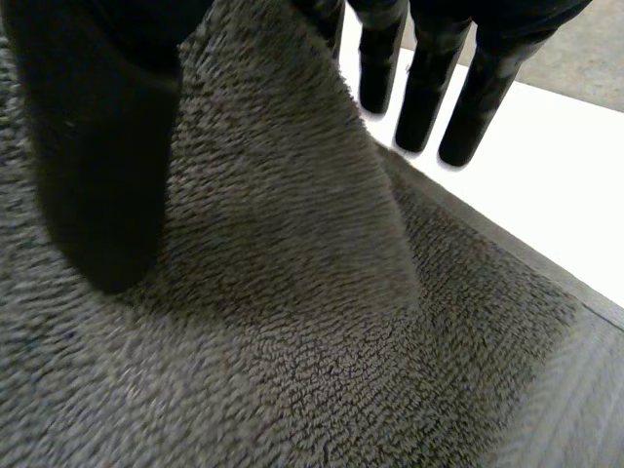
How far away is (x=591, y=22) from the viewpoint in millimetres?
517

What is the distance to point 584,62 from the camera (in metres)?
0.533

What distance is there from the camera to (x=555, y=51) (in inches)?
22.07

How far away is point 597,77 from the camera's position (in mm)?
524
